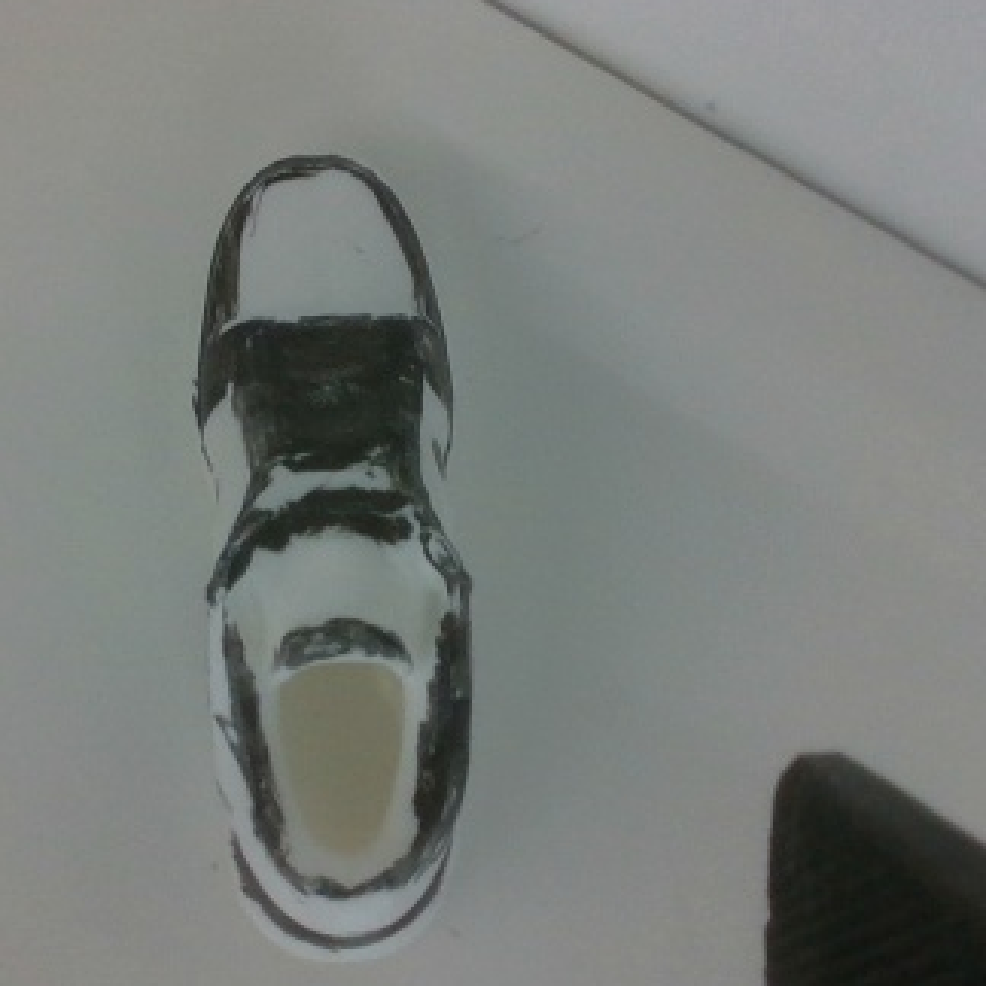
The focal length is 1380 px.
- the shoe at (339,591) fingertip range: 11.5 centimeters
